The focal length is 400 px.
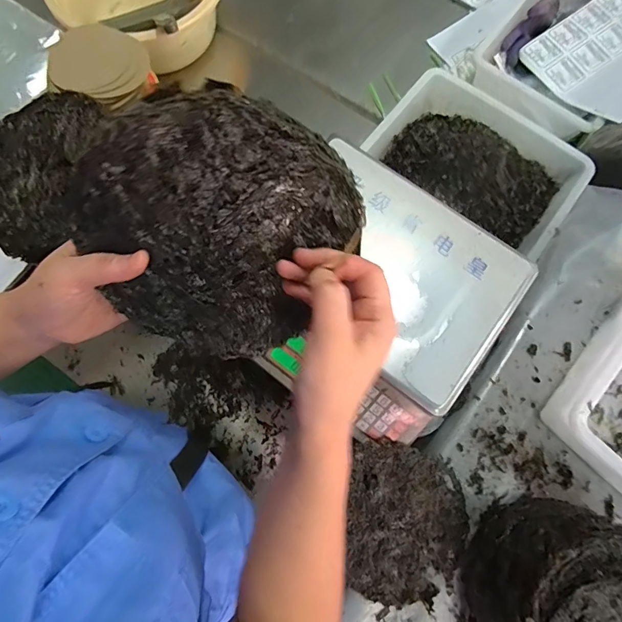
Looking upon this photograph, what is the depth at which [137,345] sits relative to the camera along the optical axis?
0.75 meters

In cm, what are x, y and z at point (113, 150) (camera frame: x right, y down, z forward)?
(-11.6, -9.5, 23.5)

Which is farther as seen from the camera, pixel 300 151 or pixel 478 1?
pixel 478 1

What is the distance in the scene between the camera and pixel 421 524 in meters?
0.51

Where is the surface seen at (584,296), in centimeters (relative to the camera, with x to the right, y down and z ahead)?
(41.0, -2.1, 59.8)

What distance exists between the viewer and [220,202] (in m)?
0.26

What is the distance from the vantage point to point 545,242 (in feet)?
2.25

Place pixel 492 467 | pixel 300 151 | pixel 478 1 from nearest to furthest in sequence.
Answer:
pixel 300 151, pixel 492 467, pixel 478 1

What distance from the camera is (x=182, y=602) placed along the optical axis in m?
0.25

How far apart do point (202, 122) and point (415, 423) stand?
0.41 m

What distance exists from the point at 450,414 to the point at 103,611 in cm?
47.4

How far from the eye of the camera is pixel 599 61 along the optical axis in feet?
2.73

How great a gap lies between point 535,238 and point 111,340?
2.628ft

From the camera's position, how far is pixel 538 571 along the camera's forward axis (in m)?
0.41

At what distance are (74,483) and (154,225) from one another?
0.582ft

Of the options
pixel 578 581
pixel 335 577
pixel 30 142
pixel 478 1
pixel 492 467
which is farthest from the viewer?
pixel 478 1

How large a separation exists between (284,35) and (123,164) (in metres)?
0.88

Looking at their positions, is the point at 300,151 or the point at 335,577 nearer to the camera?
the point at 300,151

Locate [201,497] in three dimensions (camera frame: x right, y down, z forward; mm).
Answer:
(-130, 222, 475)

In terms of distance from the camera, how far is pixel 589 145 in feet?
2.51

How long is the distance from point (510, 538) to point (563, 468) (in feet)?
0.52

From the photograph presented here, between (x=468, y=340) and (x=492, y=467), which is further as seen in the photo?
(x=492, y=467)

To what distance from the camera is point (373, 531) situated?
51.5 centimetres
